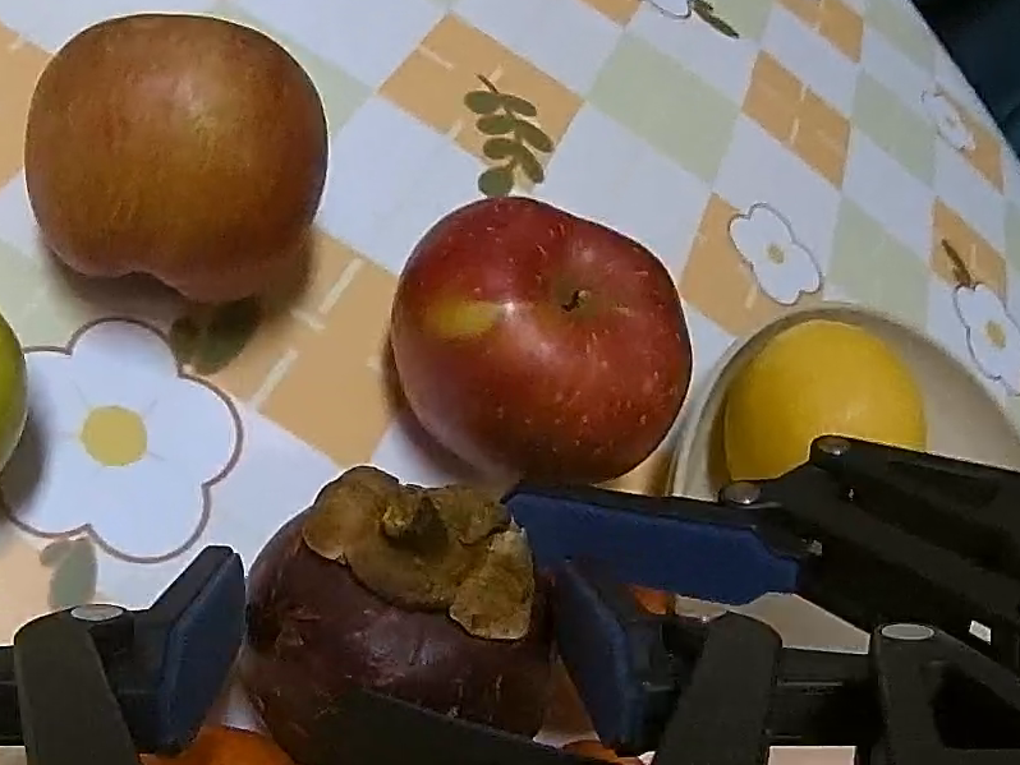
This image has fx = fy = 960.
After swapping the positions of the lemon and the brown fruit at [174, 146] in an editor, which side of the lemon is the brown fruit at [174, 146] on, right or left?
right
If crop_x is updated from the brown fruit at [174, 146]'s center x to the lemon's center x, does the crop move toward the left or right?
right
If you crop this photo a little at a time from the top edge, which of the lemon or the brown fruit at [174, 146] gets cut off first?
the brown fruit
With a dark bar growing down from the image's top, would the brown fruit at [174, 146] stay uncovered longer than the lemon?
no
